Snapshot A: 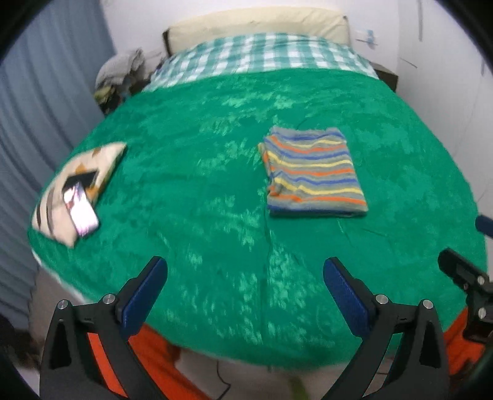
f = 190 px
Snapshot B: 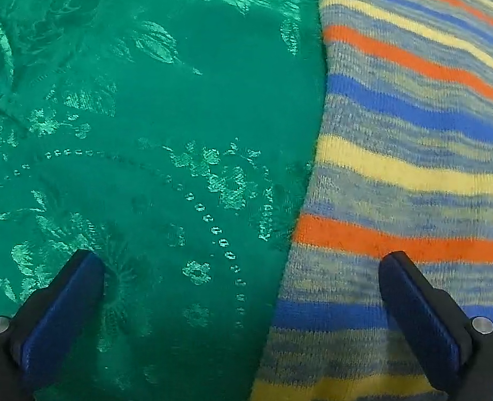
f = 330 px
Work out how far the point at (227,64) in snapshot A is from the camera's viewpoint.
The range from the camera to the point at (227,64) in snapshot A is 43.2 in.
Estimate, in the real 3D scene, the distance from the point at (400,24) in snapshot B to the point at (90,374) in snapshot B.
distance from the point at (400,24) in snapshot B to the point at (90,374) in snapshot B is roughly 7.9 in
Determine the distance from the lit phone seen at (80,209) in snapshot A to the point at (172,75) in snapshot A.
The distance separating the lit phone seen at (80,209) in snapshot A and the point at (172,75) in snapshot A is roughly 55.3 in.
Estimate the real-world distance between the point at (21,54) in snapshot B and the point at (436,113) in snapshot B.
The point at (436,113) in snapshot B lies at a distance from the point at (21,54) in snapshot B of about 7.6 in.
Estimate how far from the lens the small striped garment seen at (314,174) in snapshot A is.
The small striped garment seen at (314,174) in snapshot A has a depth from the camera of 15.4 in.
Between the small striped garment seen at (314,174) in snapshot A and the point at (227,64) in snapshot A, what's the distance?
The distance separating the small striped garment seen at (314,174) in snapshot A and the point at (227,64) in snapshot A is roughly 47.3 in.
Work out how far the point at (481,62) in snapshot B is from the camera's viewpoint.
The distance from the camera to the point at (481,62) in snapshot B is 5.3 in.
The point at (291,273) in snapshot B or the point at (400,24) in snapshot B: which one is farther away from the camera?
Of the point at (291,273) in snapshot B and the point at (400,24) in snapshot B, the more distant from the viewpoint is the point at (400,24) in snapshot B.
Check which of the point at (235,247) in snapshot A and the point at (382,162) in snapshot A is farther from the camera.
Given the point at (235,247) in snapshot A and the point at (382,162) in snapshot A, the farther one from the lens is the point at (382,162) in snapshot A.
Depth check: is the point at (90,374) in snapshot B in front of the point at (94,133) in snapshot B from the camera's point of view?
Yep
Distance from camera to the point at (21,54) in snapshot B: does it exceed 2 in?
Yep
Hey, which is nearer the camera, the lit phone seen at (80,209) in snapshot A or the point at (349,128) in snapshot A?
Of the lit phone seen at (80,209) in snapshot A and the point at (349,128) in snapshot A, the shallower in depth is the lit phone seen at (80,209) in snapshot A.
